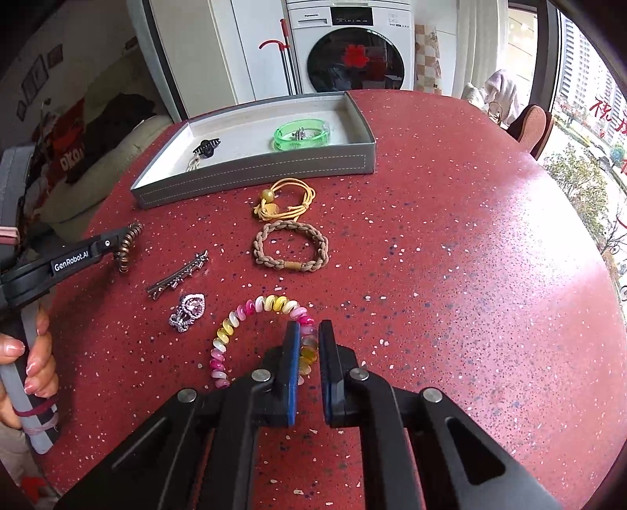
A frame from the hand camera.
**Question:** Find the distance between the point at (210, 110) and the camera. [mm]
**Answer:** The camera sees the point at (210, 110) at a depth of 867 mm.

**Question:** Find the distance between the point at (458, 377) and the camera. [mm]
**Answer:** The camera sees the point at (458, 377) at a depth of 116 mm.

**Question:** Find the distance between the point at (392, 206) and the camera. [mm]
**Answer:** The camera sees the point at (392, 206) at a depth of 201 mm.

